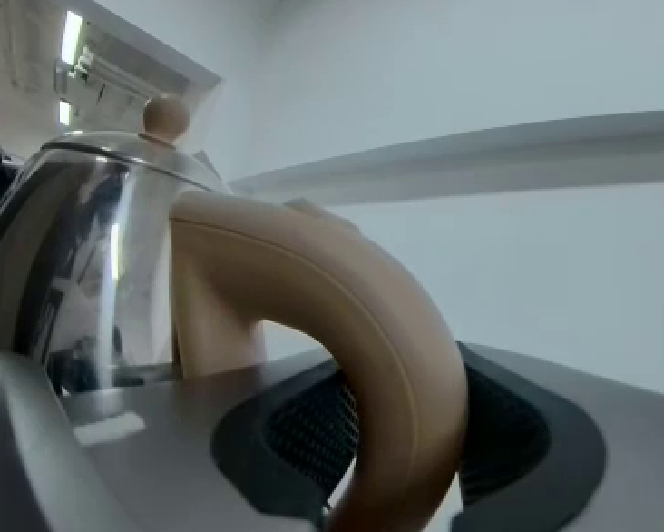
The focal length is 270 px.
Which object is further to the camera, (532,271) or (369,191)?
(369,191)

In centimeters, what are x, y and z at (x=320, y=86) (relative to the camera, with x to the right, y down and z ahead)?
(-9.5, -79.9, 111.0)

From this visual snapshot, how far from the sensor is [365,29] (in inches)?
38.35

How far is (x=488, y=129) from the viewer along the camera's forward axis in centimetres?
61.0

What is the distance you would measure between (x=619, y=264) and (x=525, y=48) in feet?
2.360

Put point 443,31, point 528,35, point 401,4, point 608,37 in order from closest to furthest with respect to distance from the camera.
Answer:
point 608,37, point 528,35, point 443,31, point 401,4

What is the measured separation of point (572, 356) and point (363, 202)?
89.1 centimetres

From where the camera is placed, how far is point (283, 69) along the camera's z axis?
1.354 meters

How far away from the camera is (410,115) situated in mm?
782

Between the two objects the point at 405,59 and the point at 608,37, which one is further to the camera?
the point at 405,59

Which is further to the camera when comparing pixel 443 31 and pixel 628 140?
pixel 443 31

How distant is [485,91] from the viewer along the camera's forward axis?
2.008 ft

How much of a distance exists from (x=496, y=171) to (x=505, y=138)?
4.57 inches

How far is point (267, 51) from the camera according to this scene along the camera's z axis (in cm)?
155.1

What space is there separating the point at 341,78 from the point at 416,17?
413mm

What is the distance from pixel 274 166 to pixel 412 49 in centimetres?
78.0

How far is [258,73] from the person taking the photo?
155.8 centimetres

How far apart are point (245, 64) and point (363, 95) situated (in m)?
1.170

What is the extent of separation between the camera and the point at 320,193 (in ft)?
4.046

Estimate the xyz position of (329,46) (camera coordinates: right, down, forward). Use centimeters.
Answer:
(-8.0, -106.2, 112.3)

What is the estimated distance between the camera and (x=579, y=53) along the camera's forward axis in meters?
0.410

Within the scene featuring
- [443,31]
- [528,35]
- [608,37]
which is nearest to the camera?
[608,37]

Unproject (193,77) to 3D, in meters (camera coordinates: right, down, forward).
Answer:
(-0.986, -1.149, 1.553)
